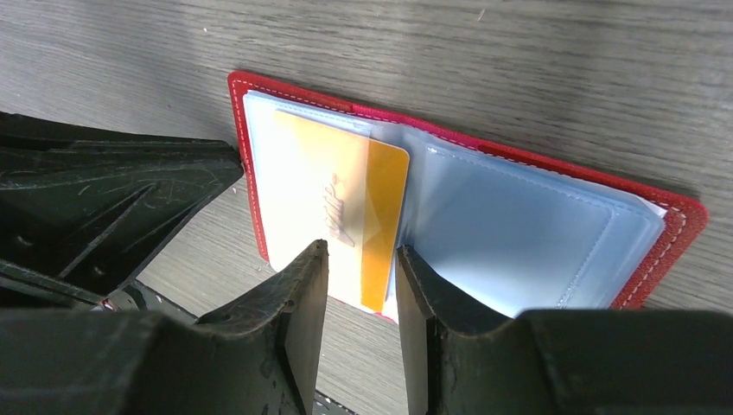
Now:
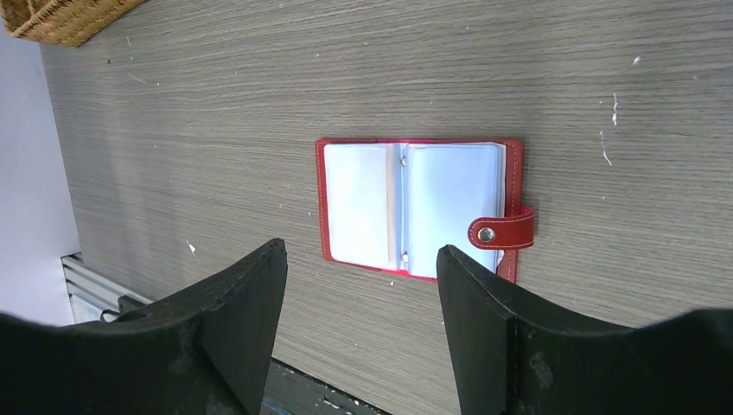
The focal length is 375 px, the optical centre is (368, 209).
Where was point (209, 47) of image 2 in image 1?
out of view
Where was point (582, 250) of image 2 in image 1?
out of view
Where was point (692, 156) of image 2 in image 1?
out of view
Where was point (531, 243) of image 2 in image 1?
hidden
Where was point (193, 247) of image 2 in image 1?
hidden
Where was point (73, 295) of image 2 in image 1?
out of view
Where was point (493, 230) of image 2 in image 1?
hidden
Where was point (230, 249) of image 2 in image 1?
hidden
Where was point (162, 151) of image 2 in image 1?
out of view
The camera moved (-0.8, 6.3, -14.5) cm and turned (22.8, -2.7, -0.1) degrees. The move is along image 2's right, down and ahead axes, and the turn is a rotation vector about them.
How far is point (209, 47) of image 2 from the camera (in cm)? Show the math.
In image 1: out of view, so can't triangulate
Depth by eye ≈ 35.3 cm
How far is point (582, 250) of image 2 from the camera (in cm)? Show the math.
In image 1: out of view, so can't triangulate
Depth by eye ≈ 22.3 cm
